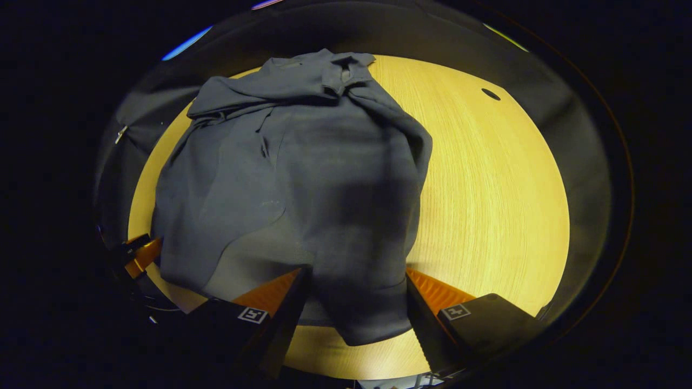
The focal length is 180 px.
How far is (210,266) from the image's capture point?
5.17 inches

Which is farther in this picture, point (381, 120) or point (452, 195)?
point (381, 120)

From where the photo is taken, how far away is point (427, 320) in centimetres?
6.3

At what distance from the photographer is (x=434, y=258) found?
123 millimetres

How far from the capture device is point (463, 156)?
16.0cm

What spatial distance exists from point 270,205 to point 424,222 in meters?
0.141

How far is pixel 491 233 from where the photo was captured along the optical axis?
4.85 inches

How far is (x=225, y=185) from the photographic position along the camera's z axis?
0.537 ft

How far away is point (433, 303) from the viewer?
0.250ft

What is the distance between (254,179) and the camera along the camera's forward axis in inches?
6.42

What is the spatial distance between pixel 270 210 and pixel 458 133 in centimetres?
24.1

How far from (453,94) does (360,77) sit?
0.603ft

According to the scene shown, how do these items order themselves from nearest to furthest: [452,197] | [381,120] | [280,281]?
[280,281], [452,197], [381,120]

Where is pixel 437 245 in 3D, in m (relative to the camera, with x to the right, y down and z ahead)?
(0.076, 0.045, 0.127)

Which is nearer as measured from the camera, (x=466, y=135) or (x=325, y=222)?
(x=325, y=222)

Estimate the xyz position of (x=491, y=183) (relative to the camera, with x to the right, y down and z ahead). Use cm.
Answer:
(16.2, -2.0, 14.4)

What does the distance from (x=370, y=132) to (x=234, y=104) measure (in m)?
0.223

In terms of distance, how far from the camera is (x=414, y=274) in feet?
0.380

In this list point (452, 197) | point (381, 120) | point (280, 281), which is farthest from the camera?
point (381, 120)

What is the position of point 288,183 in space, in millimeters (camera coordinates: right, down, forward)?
(-55, -17, 158)

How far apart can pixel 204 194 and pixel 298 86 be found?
0.197 metres

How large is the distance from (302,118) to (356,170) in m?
0.110
